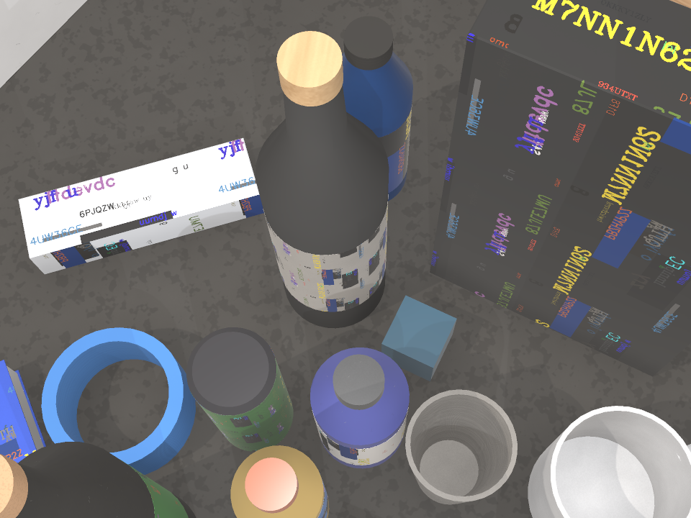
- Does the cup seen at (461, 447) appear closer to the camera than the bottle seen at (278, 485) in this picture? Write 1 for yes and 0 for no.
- 0
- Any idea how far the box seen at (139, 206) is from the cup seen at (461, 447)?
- 289 mm.
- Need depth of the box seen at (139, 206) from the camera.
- 706 mm.
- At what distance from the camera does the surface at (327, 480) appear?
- 667 mm.
